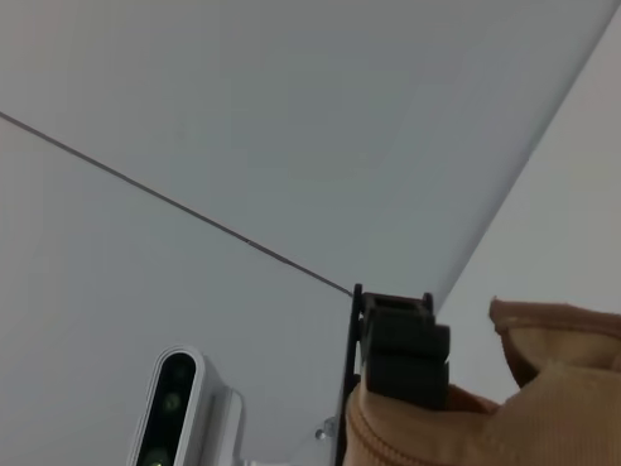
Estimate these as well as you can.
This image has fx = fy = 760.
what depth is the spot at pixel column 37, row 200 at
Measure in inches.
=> Roughly 28.4 in.
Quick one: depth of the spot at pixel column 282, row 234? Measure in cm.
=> Approximately 77.2 cm.
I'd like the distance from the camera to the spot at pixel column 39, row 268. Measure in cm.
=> Its depth is about 73.5 cm.
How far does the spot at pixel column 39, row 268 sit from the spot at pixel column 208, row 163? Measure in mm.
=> Close to 191 mm.
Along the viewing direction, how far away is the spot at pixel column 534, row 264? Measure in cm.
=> Roughly 67.4 cm from the viewpoint.
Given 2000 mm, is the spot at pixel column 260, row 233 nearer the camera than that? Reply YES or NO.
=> YES
